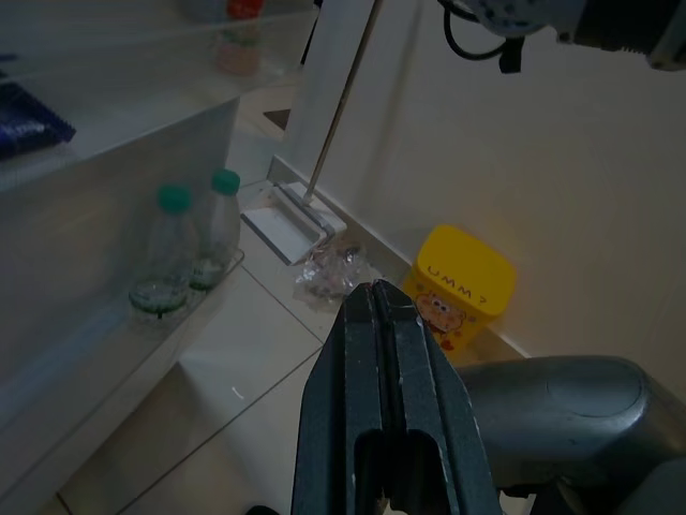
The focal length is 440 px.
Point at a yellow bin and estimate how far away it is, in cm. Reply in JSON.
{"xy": [463, 281], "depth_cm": 88.8}
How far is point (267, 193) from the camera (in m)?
1.087
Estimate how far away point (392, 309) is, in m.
0.085
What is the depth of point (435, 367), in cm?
7.4
